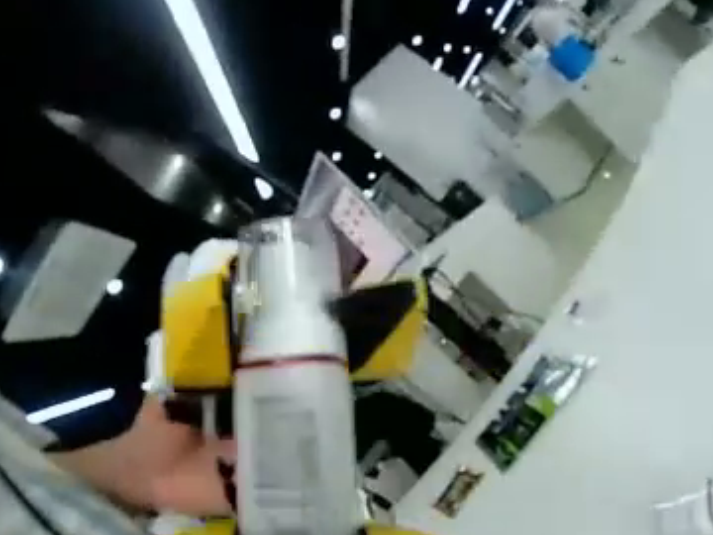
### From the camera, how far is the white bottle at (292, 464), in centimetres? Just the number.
9

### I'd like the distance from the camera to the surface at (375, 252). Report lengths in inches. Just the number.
27

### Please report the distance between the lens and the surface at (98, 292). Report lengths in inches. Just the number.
106

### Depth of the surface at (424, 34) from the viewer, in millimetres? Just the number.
5112

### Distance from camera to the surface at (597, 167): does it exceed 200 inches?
no

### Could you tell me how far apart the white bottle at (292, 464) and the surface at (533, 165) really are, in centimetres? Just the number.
383

